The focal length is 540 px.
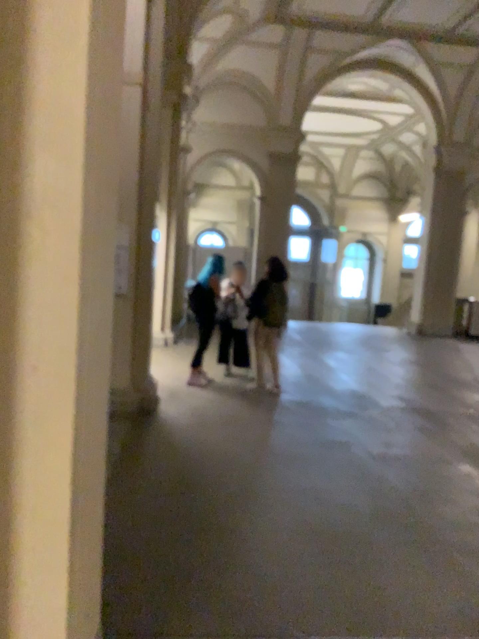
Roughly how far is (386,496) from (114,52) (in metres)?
3.29

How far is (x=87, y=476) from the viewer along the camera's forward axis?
162cm

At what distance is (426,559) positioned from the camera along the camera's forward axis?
2.96m

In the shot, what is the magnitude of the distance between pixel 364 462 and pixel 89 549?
3088 millimetres

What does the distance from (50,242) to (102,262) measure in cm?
34

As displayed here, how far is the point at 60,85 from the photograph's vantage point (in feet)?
4.03

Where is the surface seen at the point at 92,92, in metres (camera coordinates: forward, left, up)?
(1.30, 0.36, 0.54)

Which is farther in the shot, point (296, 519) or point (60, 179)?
point (296, 519)

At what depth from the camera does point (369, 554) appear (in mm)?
2965

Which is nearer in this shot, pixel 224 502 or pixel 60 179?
pixel 60 179

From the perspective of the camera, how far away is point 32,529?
1333mm

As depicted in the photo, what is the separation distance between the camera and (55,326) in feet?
4.19

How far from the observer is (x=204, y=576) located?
8.69 ft

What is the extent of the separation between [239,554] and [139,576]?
55 centimetres

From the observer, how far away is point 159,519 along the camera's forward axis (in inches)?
126

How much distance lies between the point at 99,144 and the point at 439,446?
4.35 metres

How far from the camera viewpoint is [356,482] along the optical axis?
156 inches

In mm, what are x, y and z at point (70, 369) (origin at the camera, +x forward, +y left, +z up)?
(1285, 405, -123)

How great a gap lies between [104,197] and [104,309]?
35 cm

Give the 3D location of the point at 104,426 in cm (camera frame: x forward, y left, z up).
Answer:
(180, 45, -36)
